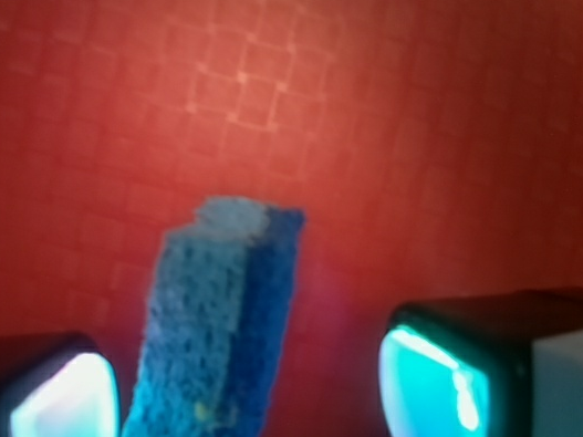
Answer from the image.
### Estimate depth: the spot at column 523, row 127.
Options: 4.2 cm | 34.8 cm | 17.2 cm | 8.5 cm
8.5 cm

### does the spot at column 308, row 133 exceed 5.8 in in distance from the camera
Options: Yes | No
No

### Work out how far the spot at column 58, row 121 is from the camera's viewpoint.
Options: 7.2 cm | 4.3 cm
7.2 cm

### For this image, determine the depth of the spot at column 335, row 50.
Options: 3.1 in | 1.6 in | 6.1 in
3.1 in

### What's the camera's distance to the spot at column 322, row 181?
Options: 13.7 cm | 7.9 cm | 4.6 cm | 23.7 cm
7.9 cm

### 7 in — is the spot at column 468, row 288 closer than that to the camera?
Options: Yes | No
Yes

